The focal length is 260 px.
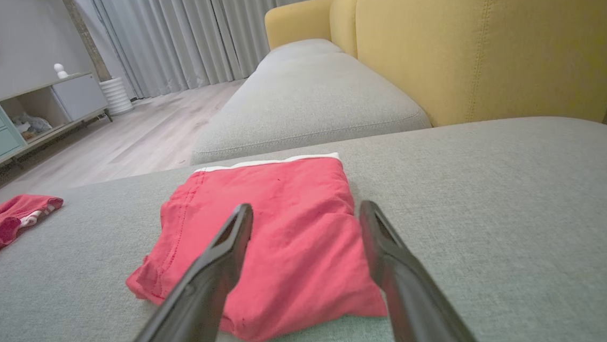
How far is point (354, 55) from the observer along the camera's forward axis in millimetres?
1497

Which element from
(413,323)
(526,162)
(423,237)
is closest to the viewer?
(413,323)

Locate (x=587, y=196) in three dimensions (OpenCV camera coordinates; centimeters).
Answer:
(24.1, 2.1, 21.4)

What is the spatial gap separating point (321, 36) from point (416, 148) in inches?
97.84

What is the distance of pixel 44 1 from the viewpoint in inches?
96.83

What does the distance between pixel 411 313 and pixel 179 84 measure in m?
3.986

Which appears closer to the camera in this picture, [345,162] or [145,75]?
[345,162]

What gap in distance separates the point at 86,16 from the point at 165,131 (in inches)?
85.65

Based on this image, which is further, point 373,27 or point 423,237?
point 373,27

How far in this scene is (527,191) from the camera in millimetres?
230

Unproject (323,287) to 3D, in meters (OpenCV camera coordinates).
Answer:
(0.012, 0.069, 0.153)

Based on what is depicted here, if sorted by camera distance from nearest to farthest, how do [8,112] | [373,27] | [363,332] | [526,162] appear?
[363,332] < [526,162] < [373,27] < [8,112]

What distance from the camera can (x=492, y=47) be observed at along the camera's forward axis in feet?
1.471

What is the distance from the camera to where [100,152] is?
1.855 meters

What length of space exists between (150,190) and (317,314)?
31.0 cm

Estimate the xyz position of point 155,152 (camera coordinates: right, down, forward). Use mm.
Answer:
(-919, -112, 1637)

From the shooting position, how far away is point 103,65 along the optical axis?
9.198 ft

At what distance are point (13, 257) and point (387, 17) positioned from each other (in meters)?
1.022

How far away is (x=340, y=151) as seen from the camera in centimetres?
37.1

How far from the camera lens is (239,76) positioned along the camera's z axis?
3484mm

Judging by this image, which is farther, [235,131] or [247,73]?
[247,73]

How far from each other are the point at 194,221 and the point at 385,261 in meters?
0.177

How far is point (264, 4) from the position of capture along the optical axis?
3.145 m
